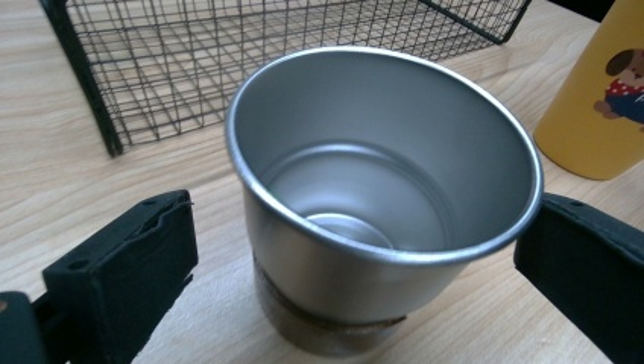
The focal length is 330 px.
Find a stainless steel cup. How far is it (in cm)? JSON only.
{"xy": [385, 160], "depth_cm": 13.1}
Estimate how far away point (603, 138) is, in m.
0.190
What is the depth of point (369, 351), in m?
0.128
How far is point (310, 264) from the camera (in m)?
0.068
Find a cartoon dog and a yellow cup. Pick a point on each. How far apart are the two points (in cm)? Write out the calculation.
Cartoon dog: at (623, 103), depth ≈ 17.5 cm
Yellow cup: at (588, 132), depth ≈ 19.4 cm
Offset across the image ≈ 1.3 cm
Depth offset = 19.4 − 17.5 = 1.9 cm
Distance = √(offset across the image² + depth offset²) = √(1.3² + 1.9²) = 2.3 cm
